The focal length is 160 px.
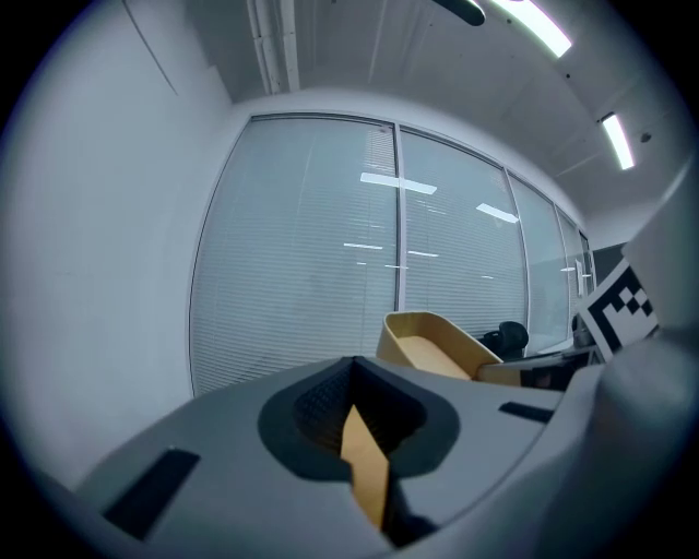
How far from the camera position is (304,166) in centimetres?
72.1

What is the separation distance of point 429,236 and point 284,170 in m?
0.800

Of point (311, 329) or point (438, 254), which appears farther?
point (438, 254)

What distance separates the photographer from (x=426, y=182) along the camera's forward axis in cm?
78.7

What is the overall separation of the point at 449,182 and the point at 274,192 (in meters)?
0.969

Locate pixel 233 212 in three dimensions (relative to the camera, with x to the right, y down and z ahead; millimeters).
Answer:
(-568, -330, 666)

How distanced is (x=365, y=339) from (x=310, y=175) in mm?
817

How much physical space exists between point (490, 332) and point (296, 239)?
3.516 ft

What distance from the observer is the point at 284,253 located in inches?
26.73

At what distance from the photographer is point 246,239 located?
66.4 centimetres

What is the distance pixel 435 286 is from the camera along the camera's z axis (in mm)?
741

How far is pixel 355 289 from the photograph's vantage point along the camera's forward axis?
2.296 ft

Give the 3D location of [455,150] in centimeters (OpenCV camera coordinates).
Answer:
(73.2, -90.8, 85.2)

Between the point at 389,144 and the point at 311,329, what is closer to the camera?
the point at 311,329

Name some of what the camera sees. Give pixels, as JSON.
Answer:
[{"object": "container", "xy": [431, 341]}]

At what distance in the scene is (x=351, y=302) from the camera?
693mm

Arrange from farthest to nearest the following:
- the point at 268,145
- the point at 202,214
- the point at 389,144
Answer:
the point at 389,144, the point at 268,145, the point at 202,214

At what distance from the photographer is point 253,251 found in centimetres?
66.5
